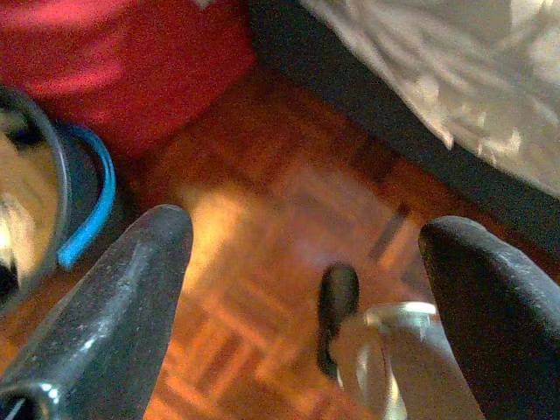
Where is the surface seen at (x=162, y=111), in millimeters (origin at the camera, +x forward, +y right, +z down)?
(577, -197, -160)

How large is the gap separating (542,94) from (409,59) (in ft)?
0.448

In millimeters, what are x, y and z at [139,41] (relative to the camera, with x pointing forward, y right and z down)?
(436, -177, -209)

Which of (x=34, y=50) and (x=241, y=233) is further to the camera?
(x=241, y=233)

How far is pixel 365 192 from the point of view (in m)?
0.661

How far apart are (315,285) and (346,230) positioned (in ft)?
0.383

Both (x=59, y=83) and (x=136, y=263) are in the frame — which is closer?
(x=136, y=263)

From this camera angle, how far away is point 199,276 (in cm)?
64.4

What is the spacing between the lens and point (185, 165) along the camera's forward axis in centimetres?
66.5

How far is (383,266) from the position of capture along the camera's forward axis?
25.53 inches

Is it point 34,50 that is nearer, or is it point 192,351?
point 34,50

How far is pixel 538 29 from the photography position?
28.8 centimetres

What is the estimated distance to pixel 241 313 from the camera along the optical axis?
0.636 meters

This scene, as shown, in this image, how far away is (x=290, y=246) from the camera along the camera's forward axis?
651mm

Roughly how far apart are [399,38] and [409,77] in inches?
2.18

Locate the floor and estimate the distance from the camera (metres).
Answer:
(263, 201), 0.659 metres

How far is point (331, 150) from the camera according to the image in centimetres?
66.9

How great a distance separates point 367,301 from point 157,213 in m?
0.610
